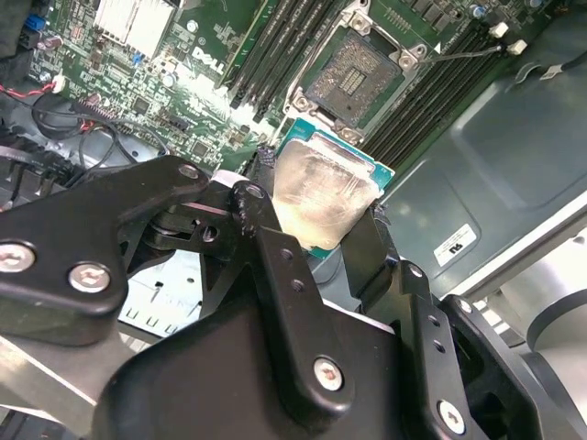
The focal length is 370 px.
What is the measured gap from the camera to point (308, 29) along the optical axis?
10.33 inches

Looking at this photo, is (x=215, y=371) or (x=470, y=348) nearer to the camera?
(x=215, y=371)

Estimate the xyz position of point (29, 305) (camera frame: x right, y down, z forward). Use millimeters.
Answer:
(-39, 13, 53)

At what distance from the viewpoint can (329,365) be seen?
0.211 ft

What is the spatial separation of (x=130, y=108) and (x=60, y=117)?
59 millimetres

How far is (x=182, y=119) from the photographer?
30.6 centimetres

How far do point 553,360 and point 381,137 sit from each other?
233mm

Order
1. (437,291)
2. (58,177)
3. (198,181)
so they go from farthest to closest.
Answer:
(58,177) > (437,291) > (198,181)

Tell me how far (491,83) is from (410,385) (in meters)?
0.286

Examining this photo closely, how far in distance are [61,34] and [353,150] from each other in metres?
0.260

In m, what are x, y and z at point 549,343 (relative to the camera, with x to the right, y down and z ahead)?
(0.228, 0.110, 0.317)

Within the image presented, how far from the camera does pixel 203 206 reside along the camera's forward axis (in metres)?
0.104

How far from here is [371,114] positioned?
298mm

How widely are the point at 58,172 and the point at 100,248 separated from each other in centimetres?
23.9

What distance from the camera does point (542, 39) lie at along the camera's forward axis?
258mm

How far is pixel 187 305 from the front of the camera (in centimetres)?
31.9

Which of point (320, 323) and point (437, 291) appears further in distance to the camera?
point (437, 291)

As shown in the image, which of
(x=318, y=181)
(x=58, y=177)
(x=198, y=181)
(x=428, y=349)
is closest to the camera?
(x=428, y=349)

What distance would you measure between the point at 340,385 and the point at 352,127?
26.6 centimetres

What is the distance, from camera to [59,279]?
5.7 centimetres

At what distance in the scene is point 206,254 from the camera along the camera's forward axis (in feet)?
0.356

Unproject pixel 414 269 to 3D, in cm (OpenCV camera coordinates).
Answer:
(4.1, 1.7, 12.1)
